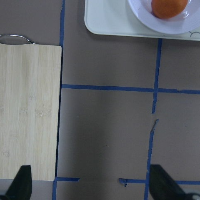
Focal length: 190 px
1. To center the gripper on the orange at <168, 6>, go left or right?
right
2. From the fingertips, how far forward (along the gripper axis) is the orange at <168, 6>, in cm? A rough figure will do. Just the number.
28
